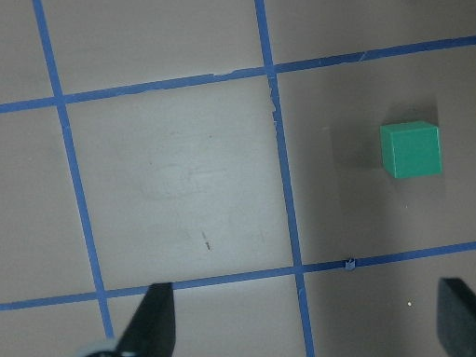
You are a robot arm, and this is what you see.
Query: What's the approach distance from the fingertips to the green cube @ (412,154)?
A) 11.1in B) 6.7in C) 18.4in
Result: A
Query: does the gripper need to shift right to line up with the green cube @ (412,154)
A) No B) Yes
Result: B
